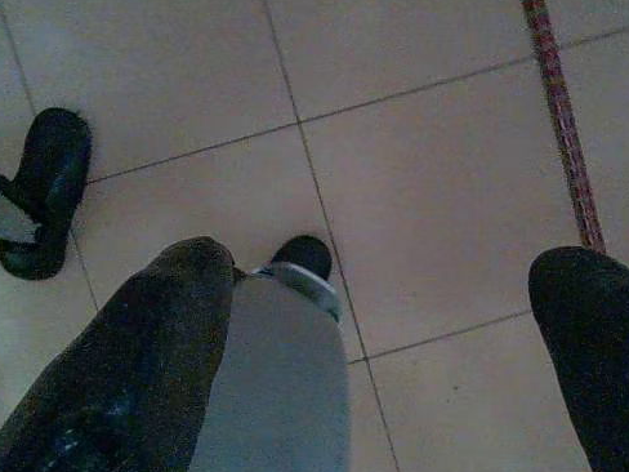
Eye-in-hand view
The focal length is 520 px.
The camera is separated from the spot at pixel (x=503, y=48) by 0.599 meters.
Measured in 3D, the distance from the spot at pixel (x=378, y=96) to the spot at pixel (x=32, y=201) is 0.402 meters.
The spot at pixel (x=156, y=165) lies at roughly 0.612 meters from the camera.
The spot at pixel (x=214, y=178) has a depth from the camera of 0.612 meters.
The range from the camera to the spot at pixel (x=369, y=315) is 0.631 meters.
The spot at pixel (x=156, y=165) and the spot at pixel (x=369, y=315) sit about 0.311 meters from each other.
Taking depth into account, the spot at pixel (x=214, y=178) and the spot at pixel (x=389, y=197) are 0.210 meters apart.
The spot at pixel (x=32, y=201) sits 0.562 meters from the camera.
